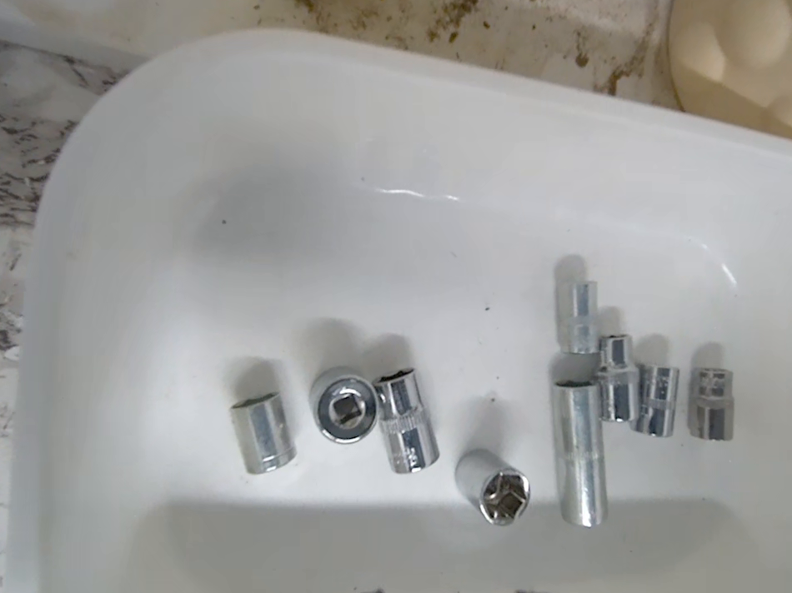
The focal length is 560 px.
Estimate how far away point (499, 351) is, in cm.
20.4
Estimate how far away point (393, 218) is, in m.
0.189
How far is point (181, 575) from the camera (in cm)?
17.4
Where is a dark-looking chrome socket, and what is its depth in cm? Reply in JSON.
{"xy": [403, 415], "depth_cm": 18.8}
